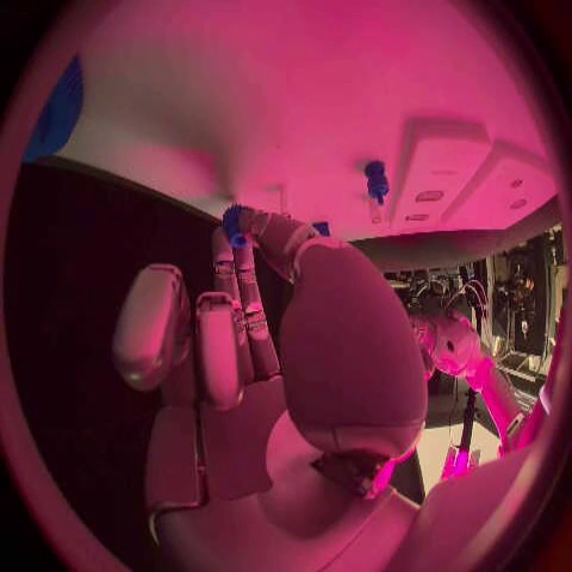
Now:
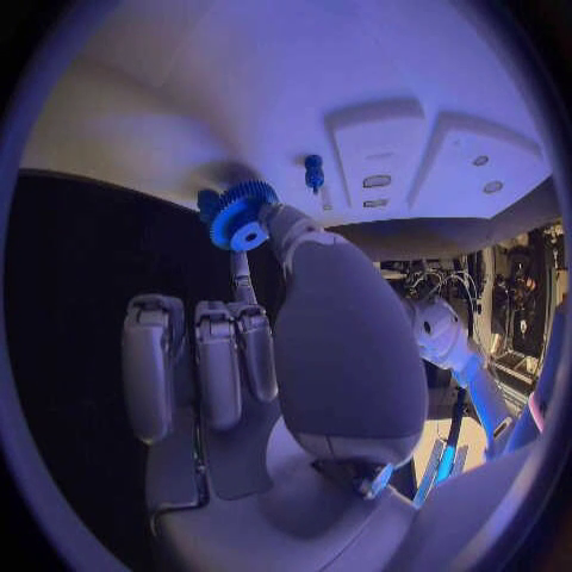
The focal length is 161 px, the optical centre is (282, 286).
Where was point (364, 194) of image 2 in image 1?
[411, 208]
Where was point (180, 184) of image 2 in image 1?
[209, 180]
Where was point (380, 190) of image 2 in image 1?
[428, 204]
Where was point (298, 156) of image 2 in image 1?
[362, 161]
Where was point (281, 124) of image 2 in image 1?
[362, 120]
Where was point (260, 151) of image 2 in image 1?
[324, 148]
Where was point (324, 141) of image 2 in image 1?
[395, 148]
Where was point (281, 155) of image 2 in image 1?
[346, 157]
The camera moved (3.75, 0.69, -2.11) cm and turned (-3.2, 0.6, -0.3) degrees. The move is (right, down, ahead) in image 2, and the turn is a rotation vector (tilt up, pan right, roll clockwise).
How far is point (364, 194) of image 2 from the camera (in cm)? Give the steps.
Match in image 1: (411, 208)
Lens distortion: too large to triangulate
Depth ~ 12.4 cm
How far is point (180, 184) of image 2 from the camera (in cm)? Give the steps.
Match in image 1: (209, 180)
Lens distortion: too large to triangulate
Depth ~ 11.5 cm
